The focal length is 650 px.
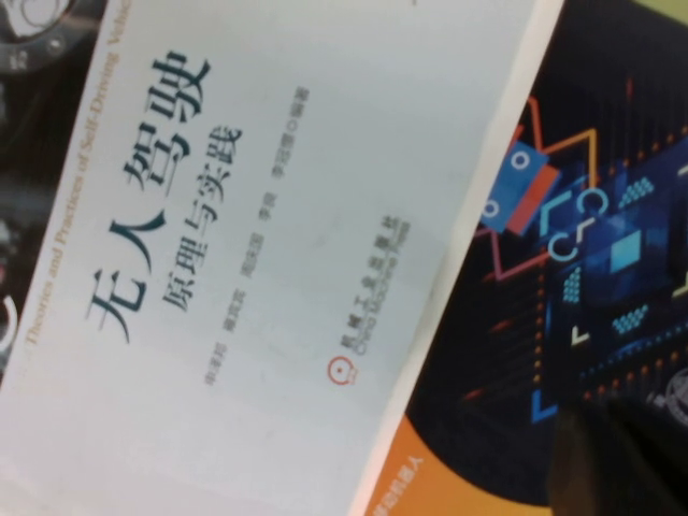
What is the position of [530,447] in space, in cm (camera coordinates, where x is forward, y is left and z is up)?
(15.1, -4.3, -4.0)

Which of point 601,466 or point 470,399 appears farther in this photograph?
point 470,399

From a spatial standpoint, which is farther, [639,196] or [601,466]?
[639,196]

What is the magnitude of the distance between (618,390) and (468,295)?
1.53 inches

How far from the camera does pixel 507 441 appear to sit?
0.501 ft

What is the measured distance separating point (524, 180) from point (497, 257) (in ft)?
0.062

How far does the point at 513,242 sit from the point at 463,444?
4.9 centimetres

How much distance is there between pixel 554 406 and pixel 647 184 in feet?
0.176

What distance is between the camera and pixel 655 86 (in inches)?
5.65

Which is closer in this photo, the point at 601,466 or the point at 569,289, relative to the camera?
the point at 601,466

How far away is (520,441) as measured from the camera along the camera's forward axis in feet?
0.498

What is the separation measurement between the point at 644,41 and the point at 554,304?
0.061 m

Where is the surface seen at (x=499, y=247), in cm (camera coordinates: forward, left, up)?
(15.4, -3.7, 0.6)

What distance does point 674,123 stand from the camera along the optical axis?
0.142 meters

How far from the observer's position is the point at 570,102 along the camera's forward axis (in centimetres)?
14.9

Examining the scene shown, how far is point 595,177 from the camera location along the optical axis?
0.483ft

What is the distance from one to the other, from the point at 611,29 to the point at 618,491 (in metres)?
0.106

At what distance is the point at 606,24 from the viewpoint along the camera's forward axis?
0.482 feet

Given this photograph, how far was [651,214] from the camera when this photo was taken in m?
0.143

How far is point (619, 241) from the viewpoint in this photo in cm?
14.5

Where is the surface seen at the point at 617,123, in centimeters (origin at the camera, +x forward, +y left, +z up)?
(14.6, -6.1, 3.3)
